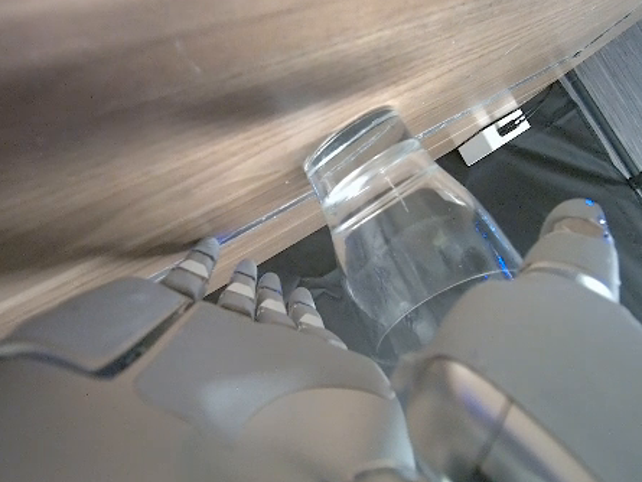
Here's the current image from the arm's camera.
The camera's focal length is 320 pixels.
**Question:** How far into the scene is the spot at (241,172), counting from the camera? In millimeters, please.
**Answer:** 132mm

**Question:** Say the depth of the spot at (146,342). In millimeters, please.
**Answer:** 62mm

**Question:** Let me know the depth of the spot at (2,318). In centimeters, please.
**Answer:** 12.0cm

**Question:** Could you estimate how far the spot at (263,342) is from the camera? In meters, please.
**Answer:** 0.072m

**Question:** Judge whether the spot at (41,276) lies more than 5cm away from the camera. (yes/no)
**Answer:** yes

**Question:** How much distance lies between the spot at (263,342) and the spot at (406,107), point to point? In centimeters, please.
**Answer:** 16.3cm

